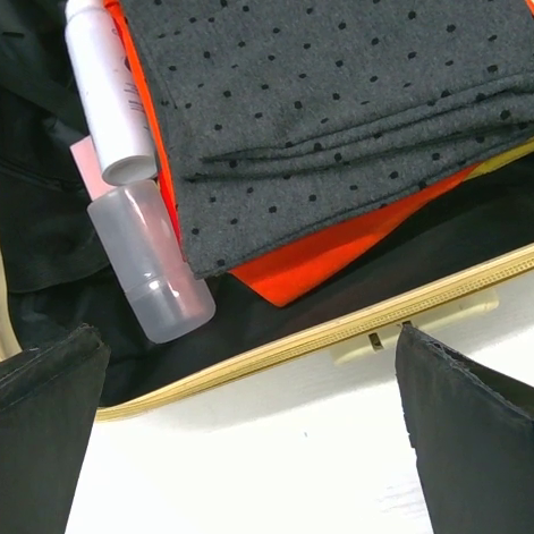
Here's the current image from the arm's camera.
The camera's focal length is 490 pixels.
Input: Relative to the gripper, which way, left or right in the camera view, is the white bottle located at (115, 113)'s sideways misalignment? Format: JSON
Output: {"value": "left"}
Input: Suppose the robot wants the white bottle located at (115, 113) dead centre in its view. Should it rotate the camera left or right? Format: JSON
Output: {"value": "left"}
